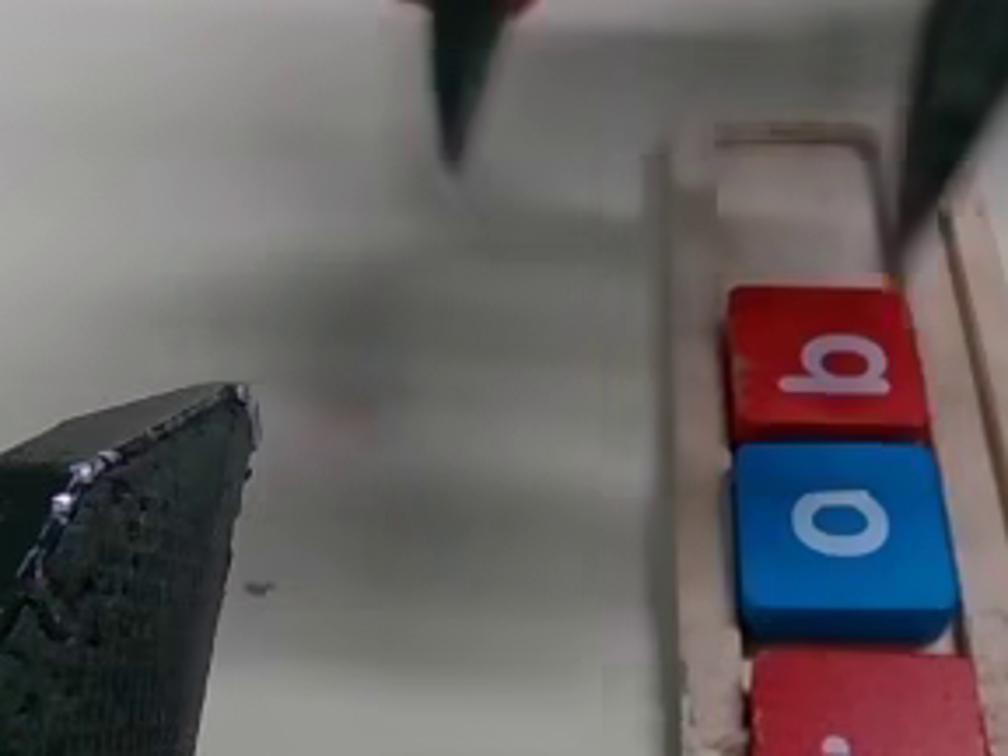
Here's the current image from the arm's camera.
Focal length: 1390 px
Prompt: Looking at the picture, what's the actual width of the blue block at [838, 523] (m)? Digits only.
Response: 0.031

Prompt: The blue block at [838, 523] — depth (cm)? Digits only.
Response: 20.6

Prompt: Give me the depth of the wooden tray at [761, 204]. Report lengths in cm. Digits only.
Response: 26.8

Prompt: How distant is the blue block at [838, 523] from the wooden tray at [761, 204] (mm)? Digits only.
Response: 82

